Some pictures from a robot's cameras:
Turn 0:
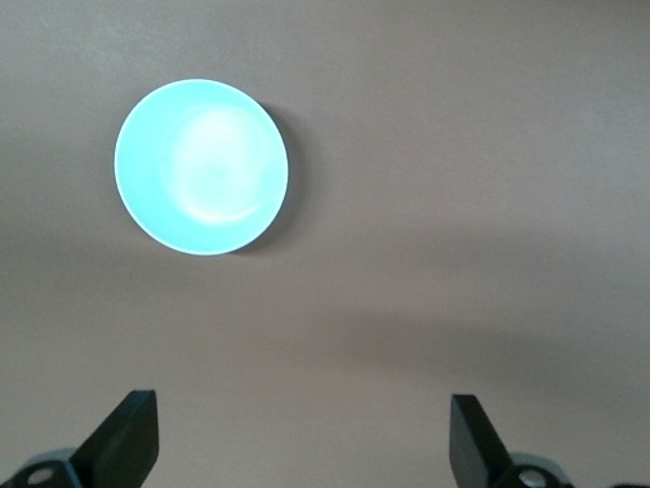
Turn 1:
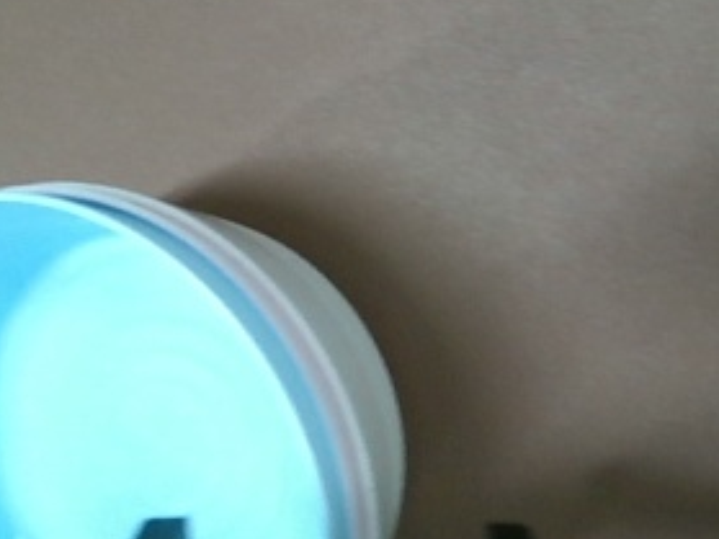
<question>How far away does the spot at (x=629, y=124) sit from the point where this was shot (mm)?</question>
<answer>191 mm</answer>
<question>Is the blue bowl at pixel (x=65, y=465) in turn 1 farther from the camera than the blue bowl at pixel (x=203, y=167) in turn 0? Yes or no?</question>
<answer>No</answer>
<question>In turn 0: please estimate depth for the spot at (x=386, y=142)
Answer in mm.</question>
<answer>374 mm</answer>
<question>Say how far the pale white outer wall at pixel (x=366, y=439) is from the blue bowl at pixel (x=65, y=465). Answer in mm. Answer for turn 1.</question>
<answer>88 mm</answer>
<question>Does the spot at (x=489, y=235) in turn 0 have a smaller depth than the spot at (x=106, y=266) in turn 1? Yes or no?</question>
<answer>No</answer>
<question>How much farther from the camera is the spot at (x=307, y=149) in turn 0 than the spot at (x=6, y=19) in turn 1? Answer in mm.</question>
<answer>134 mm</answer>
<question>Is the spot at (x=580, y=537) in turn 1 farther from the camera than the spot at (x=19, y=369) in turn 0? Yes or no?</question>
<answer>No</answer>
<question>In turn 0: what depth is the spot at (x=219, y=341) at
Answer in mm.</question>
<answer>415 mm</answer>
